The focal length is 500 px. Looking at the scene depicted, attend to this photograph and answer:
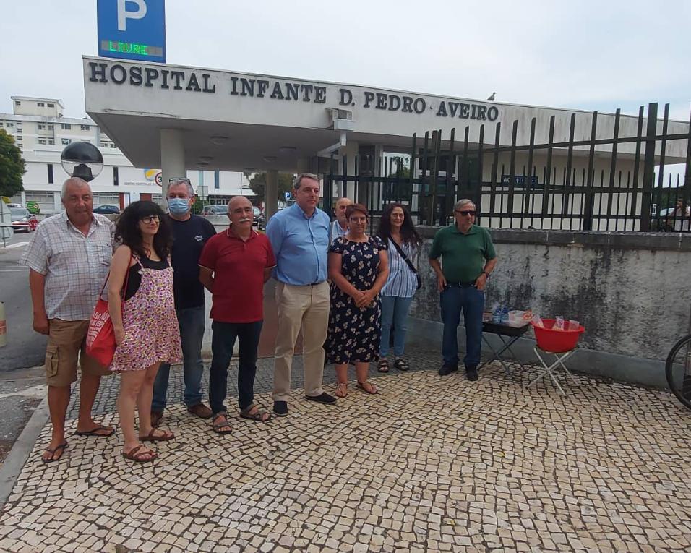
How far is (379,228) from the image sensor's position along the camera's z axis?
538cm

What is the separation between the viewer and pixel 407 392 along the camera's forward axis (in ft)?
15.1

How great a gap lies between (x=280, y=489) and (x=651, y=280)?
12.7 ft

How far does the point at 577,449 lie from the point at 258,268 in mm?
2587

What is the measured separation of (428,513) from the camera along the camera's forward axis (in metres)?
2.74

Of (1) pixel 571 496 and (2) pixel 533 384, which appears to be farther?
(2) pixel 533 384

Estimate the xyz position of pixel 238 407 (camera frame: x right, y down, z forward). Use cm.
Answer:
(-90, 110, 423)

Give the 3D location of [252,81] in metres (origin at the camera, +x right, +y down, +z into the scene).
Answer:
(-1.83, -3.84, 9.93)

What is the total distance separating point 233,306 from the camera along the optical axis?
12.0 feet

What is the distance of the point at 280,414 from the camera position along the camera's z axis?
4043 millimetres

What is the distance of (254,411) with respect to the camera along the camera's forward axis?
394cm

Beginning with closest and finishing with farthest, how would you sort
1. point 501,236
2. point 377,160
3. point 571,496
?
point 571,496 → point 501,236 → point 377,160

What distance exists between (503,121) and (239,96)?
6343 mm

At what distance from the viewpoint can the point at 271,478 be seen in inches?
121

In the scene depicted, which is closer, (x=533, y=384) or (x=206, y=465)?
(x=206, y=465)

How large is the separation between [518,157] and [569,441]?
11309mm

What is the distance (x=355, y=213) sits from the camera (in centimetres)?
438

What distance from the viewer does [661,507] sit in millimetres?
2828

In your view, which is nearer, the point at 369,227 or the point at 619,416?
the point at 619,416

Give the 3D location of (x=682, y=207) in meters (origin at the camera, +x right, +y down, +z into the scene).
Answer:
(3.16, -0.65, 4.72)

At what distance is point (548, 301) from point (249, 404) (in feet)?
10.9

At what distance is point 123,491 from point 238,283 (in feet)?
4.87

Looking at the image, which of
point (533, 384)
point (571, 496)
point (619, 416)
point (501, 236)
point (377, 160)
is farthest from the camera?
point (377, 160)
